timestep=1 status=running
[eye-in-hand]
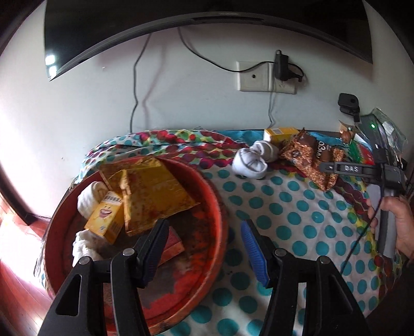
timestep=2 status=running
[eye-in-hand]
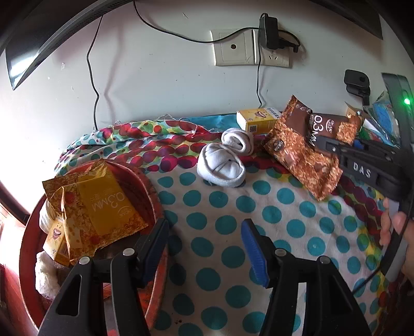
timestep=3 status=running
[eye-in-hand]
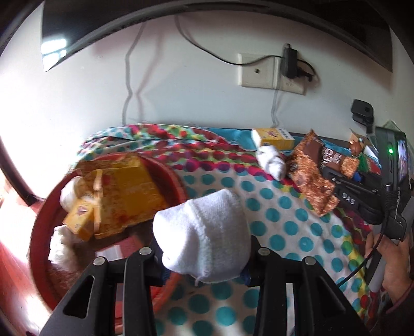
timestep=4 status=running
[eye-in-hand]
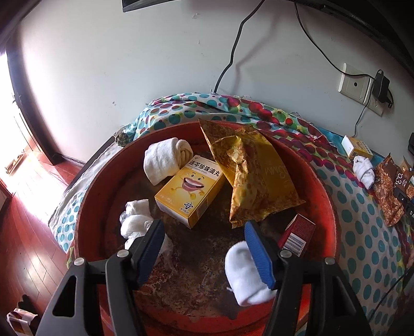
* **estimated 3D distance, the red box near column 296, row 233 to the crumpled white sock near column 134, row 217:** 17cm
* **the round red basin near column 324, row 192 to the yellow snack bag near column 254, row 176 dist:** 10cm
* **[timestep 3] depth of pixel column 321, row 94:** 30cm
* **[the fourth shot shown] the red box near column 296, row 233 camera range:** 14cm
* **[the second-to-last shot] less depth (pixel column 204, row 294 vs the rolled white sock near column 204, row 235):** the rolled white sock near column 204, row 235
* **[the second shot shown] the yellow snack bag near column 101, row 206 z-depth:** 17cm
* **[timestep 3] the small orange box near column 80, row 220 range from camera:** 18cm
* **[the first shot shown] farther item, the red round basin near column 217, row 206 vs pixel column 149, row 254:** the red round basin near column 217, row 206
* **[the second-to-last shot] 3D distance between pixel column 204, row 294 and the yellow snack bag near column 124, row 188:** 18cm
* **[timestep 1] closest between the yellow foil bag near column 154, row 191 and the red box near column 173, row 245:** the red box
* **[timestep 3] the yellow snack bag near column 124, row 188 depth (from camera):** 21cm
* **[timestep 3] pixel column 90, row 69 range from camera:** 29cm
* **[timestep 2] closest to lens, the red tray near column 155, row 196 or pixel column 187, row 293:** pixel column 187, row 293
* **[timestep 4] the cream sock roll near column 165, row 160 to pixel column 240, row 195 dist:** 11cm
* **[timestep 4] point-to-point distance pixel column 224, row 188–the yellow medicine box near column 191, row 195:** 6cm
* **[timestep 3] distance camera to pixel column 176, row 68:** 31cm
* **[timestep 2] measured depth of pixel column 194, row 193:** 21cm
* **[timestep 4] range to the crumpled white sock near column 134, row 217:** 15cm
